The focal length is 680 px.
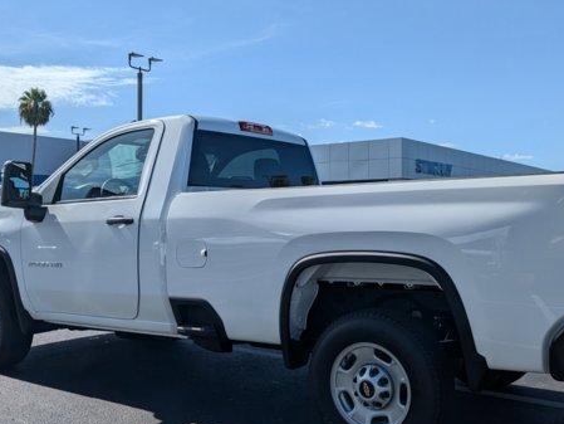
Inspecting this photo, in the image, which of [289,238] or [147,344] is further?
[147,344]

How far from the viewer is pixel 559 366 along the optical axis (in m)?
3.26

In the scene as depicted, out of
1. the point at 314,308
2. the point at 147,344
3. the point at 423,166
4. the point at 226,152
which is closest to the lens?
the point at 314,308

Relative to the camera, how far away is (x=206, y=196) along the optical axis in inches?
177

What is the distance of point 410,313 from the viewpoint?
13.4ft

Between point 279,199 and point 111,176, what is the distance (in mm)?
1825

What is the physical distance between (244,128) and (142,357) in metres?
2.60

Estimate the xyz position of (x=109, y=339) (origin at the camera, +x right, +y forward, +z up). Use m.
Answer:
(-1.91, 7.63, -1.41)

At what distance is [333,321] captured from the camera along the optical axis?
166 inches

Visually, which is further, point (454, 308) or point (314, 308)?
point (314, 308)

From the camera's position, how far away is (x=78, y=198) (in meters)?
5.52

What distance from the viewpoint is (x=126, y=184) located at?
520 cm

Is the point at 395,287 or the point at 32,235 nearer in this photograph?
the point at 395,287

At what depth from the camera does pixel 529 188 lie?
3289 millimetres

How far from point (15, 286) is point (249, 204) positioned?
2637 mm

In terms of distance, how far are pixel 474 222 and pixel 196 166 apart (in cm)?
230

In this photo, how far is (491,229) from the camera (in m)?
3.36

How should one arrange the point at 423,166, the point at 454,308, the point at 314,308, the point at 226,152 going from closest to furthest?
the point at 454,308 → the point at 314,308 → the point at 226,152 → the point at 423,166

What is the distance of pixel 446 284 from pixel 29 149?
4998cm

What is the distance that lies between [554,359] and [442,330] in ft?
2.97

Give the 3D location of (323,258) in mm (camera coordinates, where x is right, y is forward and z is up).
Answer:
(238, 3872, -266)

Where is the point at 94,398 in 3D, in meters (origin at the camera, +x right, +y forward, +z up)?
(-1.44, 5.28, -1.43)

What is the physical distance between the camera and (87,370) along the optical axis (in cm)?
619
